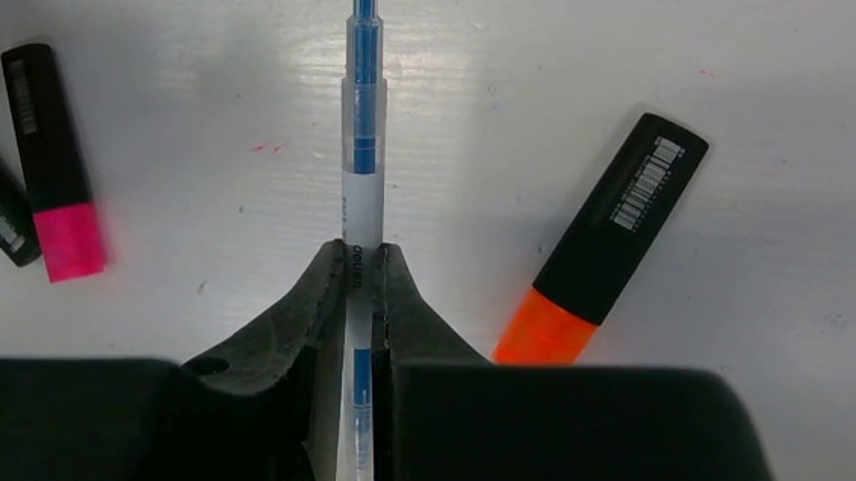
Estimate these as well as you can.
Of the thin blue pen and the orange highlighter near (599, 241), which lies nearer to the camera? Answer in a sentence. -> The thin blue pen is nearer.
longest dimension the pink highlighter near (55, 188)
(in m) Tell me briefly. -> 0.104 m or so.
